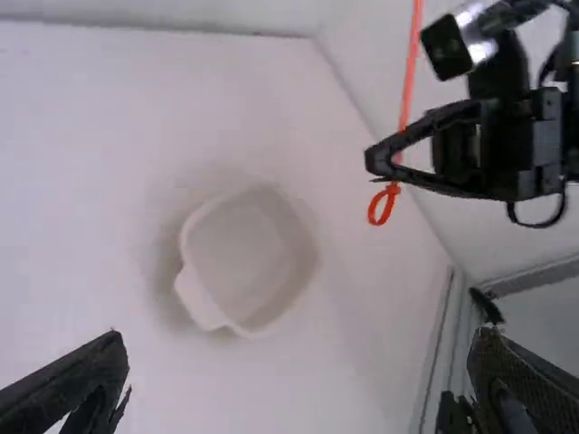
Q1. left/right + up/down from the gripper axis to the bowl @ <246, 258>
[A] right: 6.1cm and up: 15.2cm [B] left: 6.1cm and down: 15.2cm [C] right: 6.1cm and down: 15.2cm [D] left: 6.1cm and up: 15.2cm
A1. [B]

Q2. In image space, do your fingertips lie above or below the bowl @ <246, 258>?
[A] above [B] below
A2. [B]

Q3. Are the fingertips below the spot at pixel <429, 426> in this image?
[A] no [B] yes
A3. [A]

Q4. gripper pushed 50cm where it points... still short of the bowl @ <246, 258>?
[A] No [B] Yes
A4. [A]

